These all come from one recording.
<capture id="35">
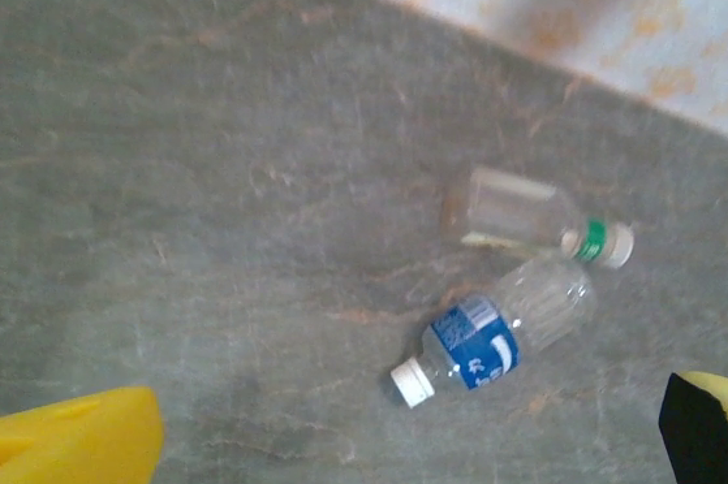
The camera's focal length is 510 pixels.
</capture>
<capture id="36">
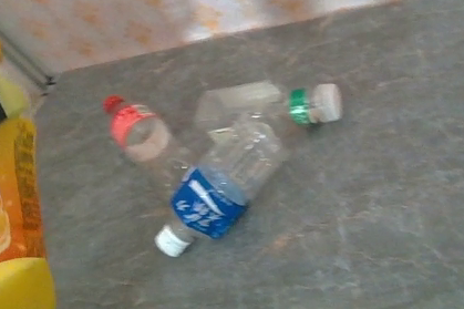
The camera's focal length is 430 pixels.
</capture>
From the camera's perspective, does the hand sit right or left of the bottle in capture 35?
left
